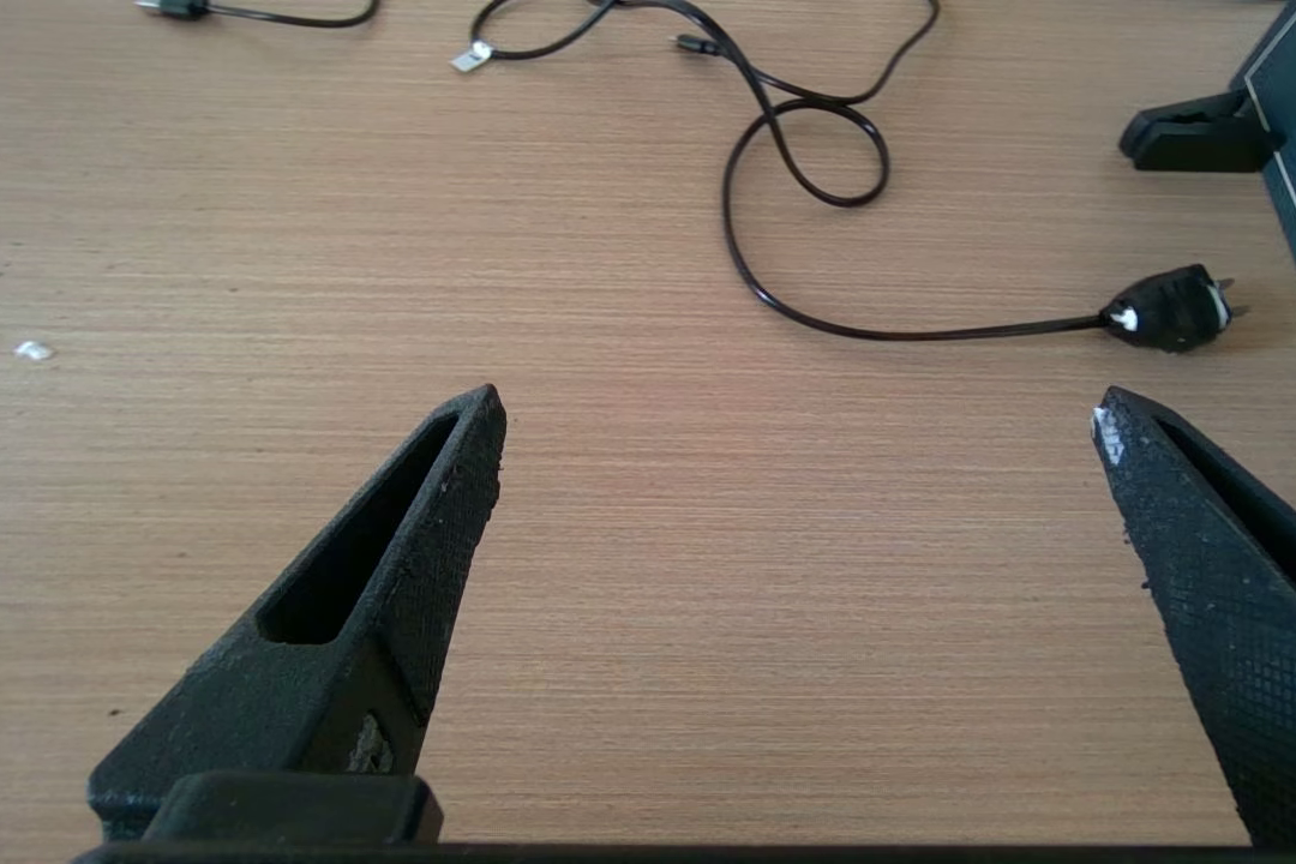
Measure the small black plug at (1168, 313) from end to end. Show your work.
Actual span: about 4.3 cm
Opposite edges: (1108, 330), (1224, 298)
Apparent span = sqrt((1224 - 1108)^2 + (330 - 298)^2) = 120 px
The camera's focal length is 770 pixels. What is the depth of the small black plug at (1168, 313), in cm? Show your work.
Distance = focal length * actual span / apparent span = 770 * 4.3 / 120 = 27.6 cm
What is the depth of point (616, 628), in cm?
24.1
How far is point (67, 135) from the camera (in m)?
0.32
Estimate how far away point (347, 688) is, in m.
0.07
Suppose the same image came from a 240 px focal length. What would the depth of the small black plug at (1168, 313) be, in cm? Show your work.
Distance = focal length * actual span / apparent span = 240 * 4.3 / 120 = 8.6 cm
